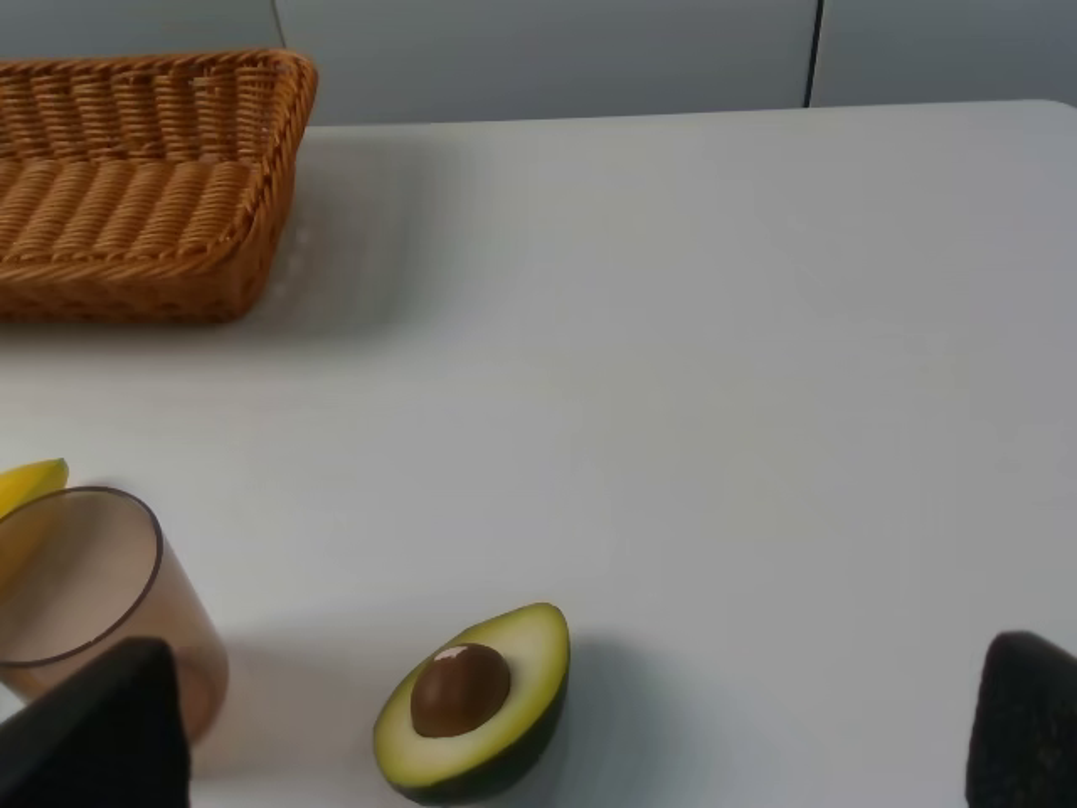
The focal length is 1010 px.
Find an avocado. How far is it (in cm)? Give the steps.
Location: (468, 719)
Edges: (438, 651), (530, 767)
Apparent size = √((530 − 438)² + (767 − 651)²) = 148 px
True size ≈ 5.1 cm
Distance from the camera = focal length × true size ÷ apparent size = 1010 × 5.1 ÷ 148 = 34.8 cm
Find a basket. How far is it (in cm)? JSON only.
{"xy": [147, 169], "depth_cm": 61.6}
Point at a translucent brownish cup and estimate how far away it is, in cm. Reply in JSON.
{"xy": [95, 573], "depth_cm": 37.3}
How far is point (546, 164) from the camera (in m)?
0.633
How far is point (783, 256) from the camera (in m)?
0.560
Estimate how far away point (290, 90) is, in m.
0.567
